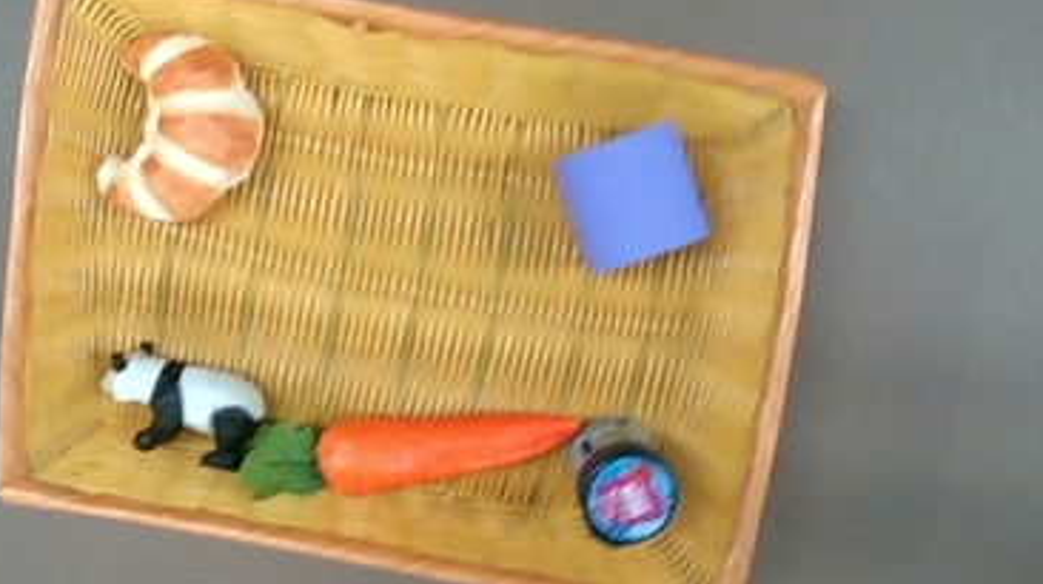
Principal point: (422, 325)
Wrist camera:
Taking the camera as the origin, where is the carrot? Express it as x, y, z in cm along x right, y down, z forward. [-3.0, 6.9, 59.7]
